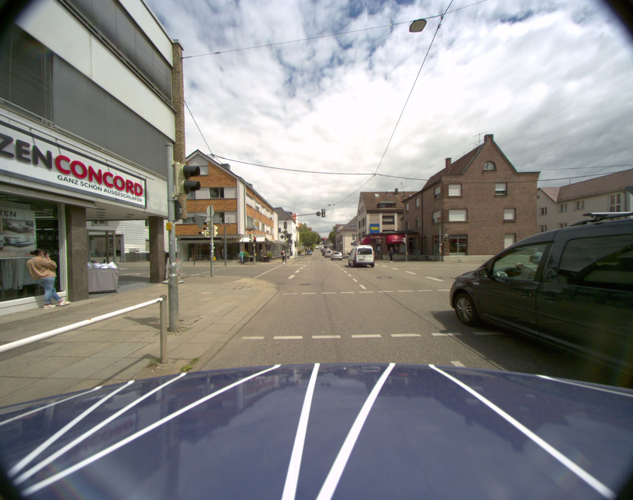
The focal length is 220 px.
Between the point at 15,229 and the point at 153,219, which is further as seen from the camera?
the point at 153,219

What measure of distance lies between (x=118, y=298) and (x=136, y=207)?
3.19 meters

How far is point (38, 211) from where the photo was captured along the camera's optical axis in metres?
7.41

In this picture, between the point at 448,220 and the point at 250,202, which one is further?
the point at 250,202

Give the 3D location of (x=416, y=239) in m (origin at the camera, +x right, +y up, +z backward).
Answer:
(14.50, 1.98, -32.81)

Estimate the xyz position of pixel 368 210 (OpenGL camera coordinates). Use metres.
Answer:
(11.01, 9.06, -47.86)

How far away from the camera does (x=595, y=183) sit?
92.9ft

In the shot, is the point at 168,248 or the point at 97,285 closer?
the point at 168,248

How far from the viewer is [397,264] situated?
2306 centimetres

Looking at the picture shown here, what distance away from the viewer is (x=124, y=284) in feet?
32.5

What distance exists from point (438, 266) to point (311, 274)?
12342 mm

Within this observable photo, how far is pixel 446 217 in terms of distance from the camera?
1010 inches

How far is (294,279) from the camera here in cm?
1264

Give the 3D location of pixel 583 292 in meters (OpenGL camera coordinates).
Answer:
(3.11, -0.46, -2.61)

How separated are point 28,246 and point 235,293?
17.5 ft

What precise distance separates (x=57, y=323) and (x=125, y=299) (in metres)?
2.29

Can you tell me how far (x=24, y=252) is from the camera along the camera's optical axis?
541 centimetres

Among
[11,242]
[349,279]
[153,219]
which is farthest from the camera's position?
[349,279]

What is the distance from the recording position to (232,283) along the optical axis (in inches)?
412

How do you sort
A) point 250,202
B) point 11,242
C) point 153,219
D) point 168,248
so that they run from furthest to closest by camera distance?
point 250,202, point 153,219, point 11,242, point 168,248

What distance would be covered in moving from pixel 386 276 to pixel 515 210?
23182 mm

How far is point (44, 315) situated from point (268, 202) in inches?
1336

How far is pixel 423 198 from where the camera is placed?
30762mm
